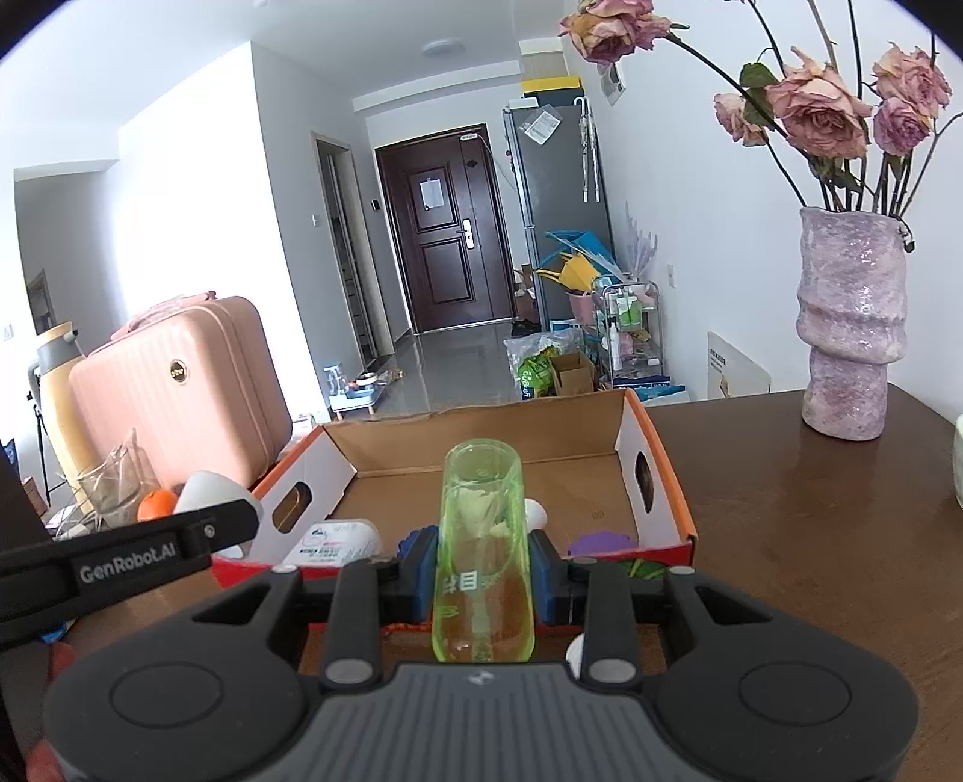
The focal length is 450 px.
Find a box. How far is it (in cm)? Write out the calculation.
Location: (573, 373)
Endpoints: (552, 377), (594, 370)
Size in the image = sqrt((594 - 552)^2 + (377 - 370)^2) = 43 px
Physical size: about 20.9 cm
Distance = focal length * physical size / size in the image = 450 * 20.9 / 43 = 218.7 cm
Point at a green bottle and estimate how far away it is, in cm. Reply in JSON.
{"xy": [483, 620], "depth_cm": 11.1}
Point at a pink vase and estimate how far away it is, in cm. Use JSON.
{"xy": [850, 267], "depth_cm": 28.8}
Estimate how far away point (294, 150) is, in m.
2.437
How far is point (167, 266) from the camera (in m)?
2.377
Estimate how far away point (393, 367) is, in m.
3.636
